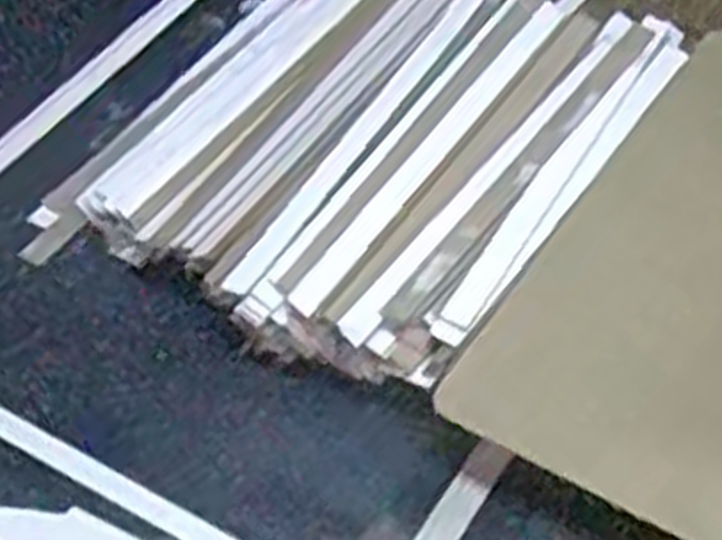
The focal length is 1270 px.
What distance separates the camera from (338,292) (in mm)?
505

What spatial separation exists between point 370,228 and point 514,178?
0.217 ft

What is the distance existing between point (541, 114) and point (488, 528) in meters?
0.188

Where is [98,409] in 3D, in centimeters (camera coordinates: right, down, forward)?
(-10.7, 5.7, 52.1)

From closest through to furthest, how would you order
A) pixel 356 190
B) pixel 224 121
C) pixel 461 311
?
pixel 461 311 < pixel 356 190 < pixel 224 121

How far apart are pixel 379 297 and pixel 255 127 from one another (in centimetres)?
13.4

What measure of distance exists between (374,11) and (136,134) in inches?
5.38

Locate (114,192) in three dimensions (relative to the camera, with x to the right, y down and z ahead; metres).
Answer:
(-0.113, -0.035, 0.583)

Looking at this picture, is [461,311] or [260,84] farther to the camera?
[260,84]

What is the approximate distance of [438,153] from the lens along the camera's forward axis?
0.551 meters

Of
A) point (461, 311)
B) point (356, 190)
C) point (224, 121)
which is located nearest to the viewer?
point (461, 311)

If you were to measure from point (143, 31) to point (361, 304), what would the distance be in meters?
0.252

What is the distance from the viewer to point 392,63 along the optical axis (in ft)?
1.967

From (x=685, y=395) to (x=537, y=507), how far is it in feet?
0.442

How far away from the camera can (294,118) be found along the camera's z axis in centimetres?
58.6

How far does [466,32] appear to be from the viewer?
0.603 m

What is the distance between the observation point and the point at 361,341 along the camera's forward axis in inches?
19.34

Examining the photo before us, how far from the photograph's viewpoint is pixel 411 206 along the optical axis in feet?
1.741

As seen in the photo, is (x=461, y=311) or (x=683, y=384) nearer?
(x=461, y=311)

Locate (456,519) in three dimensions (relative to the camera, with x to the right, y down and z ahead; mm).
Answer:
(36, 95, 483)

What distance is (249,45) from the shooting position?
2.144 ft

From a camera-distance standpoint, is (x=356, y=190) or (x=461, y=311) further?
(x=356, y=190)

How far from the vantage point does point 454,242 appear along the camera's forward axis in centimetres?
51.5
